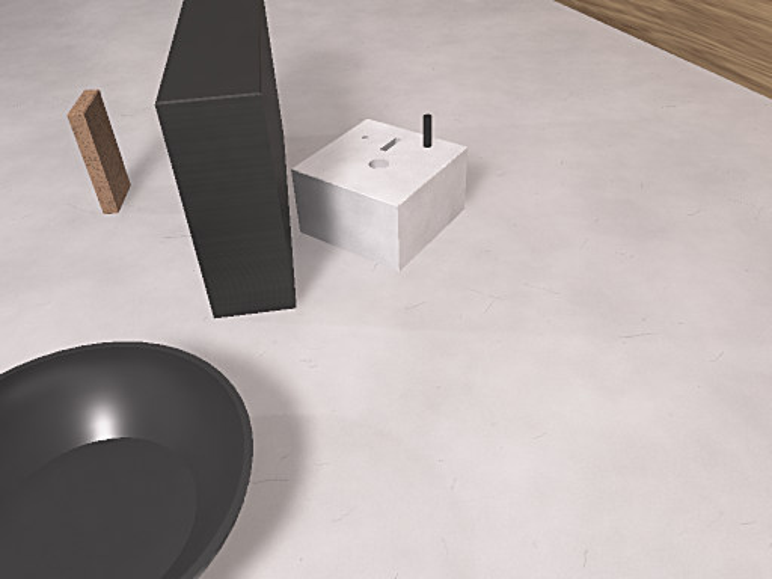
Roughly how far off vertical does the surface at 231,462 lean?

37 deg.

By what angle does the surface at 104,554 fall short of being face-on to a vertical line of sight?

0 deg.

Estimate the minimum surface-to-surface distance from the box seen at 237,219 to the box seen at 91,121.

6 cm.

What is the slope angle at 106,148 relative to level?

90 deg.

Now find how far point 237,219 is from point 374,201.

8 cm.

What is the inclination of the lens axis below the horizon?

40 deg.

